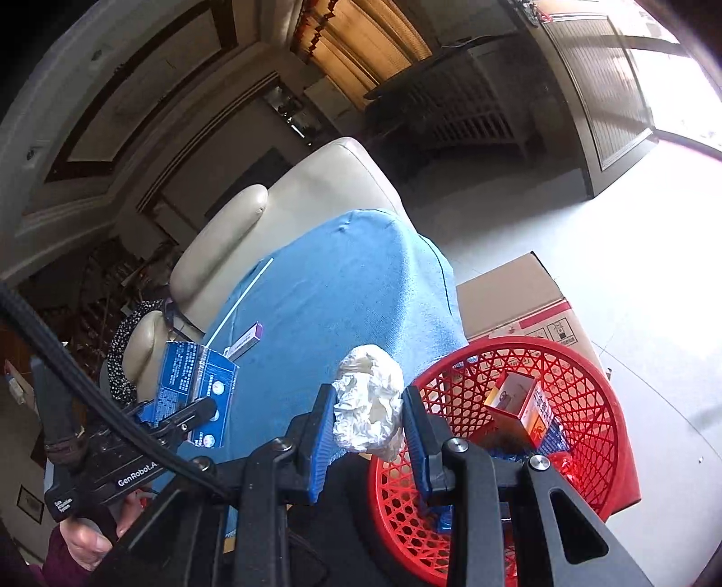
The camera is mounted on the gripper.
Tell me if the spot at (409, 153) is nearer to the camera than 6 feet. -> no
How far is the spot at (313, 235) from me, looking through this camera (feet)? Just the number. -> 2.4
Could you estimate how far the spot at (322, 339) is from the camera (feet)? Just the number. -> 1.2
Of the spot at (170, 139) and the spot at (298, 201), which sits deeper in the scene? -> spot at (170, 139)
